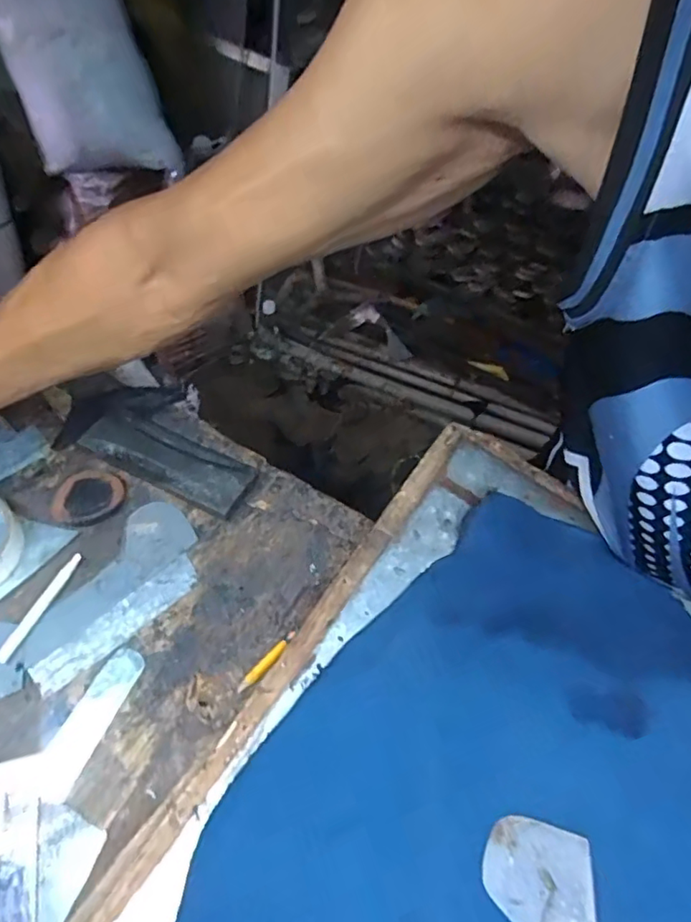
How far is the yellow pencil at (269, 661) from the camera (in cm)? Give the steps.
Edges: (238, 690), (294, 635)
Real size parallel to the image plane ≈ 5.7 cm
Size in pixels = √((294 - 238)² + (690 - 635)²) = 78 px
Focal length ≈ 580 px
Distance from the camera = focal length · real size / size in pixels = 580 · 5.7 / 78 = 42.4 cm
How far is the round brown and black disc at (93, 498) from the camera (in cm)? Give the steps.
Edges: (51, 498), (126, 498)
Real size parallel to the image plane ≈ 6.2 cm
Size in pixels = 126 - 51 = 75 px
Distance from the camera = focal length · real size / size in pixels = 580 · 6.2 / 75 = 47.9 cm
